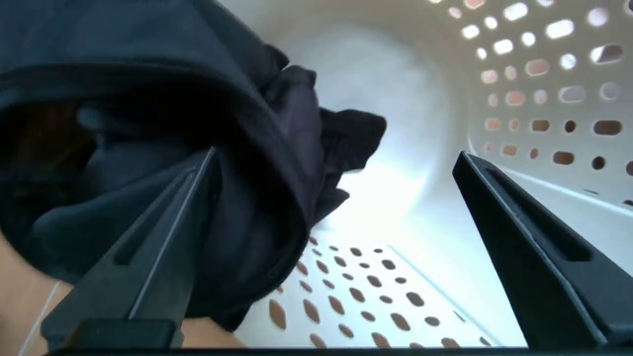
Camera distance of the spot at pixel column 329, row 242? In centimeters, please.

~39.7 cm

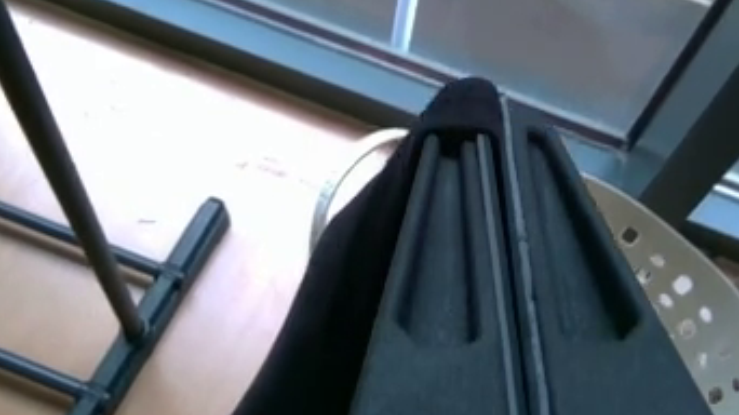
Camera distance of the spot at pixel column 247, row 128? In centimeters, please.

~99.7 cm

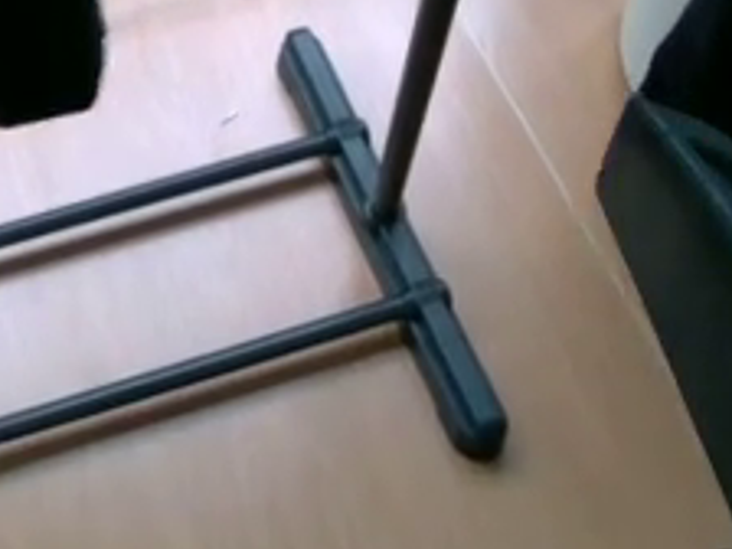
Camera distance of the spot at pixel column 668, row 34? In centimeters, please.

~77.8 cm

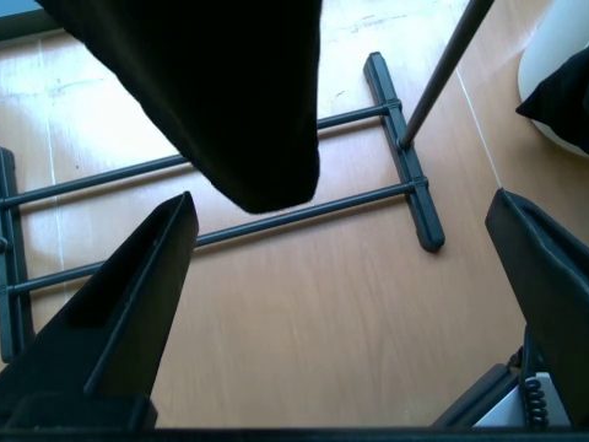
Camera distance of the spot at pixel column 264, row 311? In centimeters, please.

~66.6 cm

